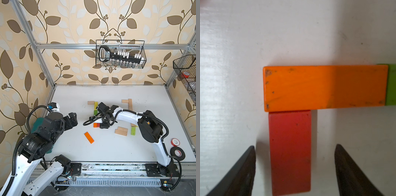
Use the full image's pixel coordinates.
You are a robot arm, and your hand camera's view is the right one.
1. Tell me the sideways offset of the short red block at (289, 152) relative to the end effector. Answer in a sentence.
Laterally, the short red block at (289, 152) lies away from the gripper tips by 0.2 cm left.
